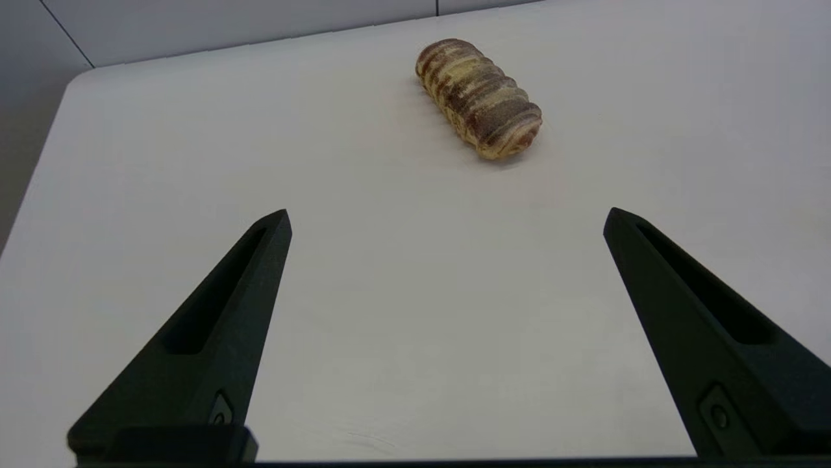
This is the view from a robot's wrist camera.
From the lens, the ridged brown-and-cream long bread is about three hundred fifty-eight millimetres away.
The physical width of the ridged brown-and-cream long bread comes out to sixty-three millimetres.
